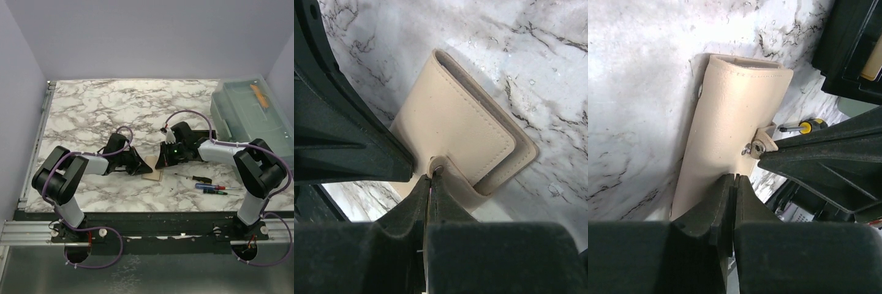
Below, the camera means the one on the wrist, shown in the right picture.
distance camera the wallet near column 759, row 148
Answer in inches. A rough figure will do.

Approx. 6 inches

distance camera the small black tray near column 848, row 58
Answer in inches. A rough figure will do.

Approx. 7 inches

distance camera the spot at pixel column 873, row 217
Answer in inches. A rough figure will do.

Approx. 6 inches

